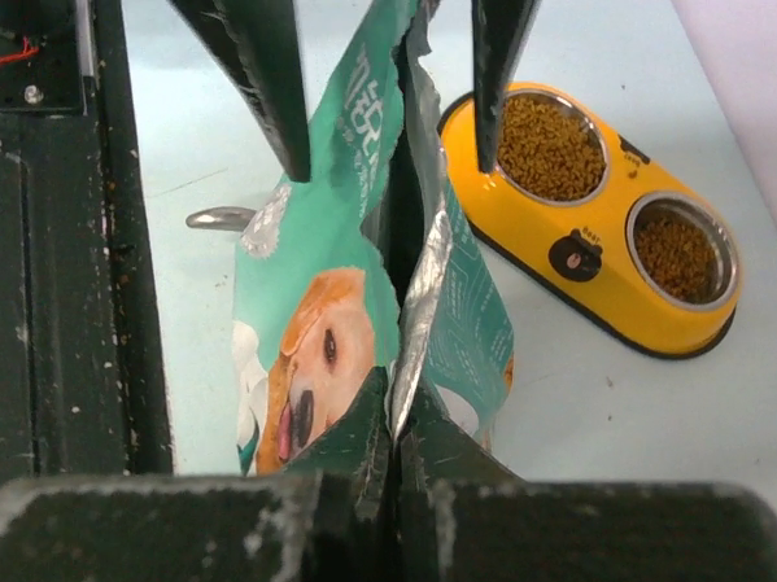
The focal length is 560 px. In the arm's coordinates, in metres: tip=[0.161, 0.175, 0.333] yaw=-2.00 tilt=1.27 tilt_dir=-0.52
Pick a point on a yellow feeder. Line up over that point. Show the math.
Yellow feeder: pixel (567, 240)
Spot straight below the gripper: (281, 478)
Error right in the picture ≈ 0.246 m
Error up in the picture ≈ 0.222 m
Picture right, in the arm's axes = (cos(yaw), sin(yaw)) = (cos(-2.00), sin(-2.00)) = (-0.416, -0.909)
Picture up, in the arm's axes = (-sin(yaw), cos(yaw)) = (0.909, -0.416)
Move = error right × picture right + error up × picture up = 0.246 × (-0.416, -0.909) + 0.222 × (0.909, -0.416) = (0.099, -0.316) m
Target = tip + move = (0.161, 0.175) + (0.099, -0.316) = (0.260, -0.141) m
Length of the move = √(0.099² + (-0.316)²) = 0.331 m
Lined up already (within 0.02 m)? 0.331 ≥ 0.02, so no
